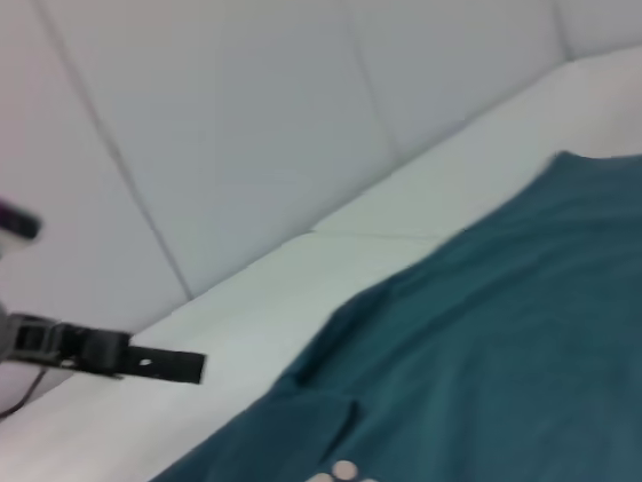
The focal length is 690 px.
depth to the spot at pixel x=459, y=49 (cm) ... 111.4
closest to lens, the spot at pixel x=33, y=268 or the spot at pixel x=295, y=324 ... spot at pixel x=295, y=324
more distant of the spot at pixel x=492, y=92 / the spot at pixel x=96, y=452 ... spot at pixel x=492, y=92
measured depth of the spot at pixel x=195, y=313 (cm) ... 85.3
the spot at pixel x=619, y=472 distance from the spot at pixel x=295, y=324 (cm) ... 38.7
